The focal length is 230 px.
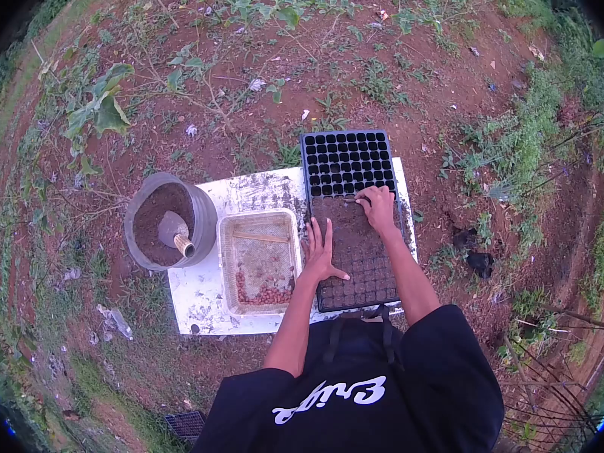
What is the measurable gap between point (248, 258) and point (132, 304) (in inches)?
61.31

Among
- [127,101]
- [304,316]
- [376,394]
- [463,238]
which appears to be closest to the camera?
[376,394]

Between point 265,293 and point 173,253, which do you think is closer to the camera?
point 173,253

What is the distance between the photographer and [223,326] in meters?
0.679

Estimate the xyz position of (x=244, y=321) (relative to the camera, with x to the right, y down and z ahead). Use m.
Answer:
(-0.184, 0.300, 0.678)

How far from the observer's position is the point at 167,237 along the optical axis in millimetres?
559

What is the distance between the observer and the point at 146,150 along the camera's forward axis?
4.961 feet

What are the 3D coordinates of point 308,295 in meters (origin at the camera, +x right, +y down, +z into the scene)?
(0.015, 0.154, 0.499)

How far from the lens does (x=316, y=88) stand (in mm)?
1366

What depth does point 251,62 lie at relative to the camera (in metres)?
1.502

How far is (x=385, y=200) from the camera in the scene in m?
0.575

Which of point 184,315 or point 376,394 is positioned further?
point 184,315

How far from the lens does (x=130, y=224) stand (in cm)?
52.1

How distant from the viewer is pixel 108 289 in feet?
4.858

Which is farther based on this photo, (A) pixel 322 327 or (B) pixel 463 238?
(B) pixel 463 238

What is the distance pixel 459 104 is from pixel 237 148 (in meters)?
1.885

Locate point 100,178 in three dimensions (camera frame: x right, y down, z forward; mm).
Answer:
(-1816, -434, 1457)

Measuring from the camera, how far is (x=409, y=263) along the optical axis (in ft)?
1.526

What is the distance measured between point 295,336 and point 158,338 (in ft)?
5.550

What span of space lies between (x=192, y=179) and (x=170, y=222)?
0.915m

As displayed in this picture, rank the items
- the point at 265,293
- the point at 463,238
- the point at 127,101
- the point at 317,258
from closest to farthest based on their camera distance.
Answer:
the point at 317,258 < the point at 265,293 < the point at 463,238 < the point at 127,101

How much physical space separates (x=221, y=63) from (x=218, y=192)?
1.519 metres

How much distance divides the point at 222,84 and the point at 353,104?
1.040 metres
